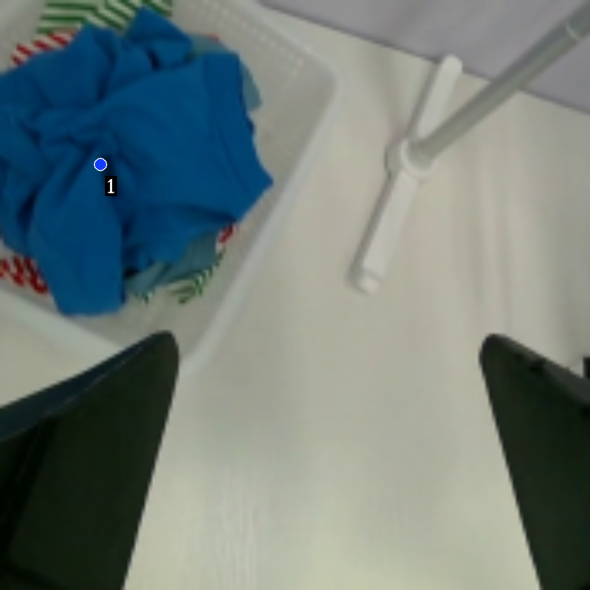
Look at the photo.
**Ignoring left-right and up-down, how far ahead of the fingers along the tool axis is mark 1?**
20.6 cm.

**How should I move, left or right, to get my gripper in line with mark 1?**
Left.

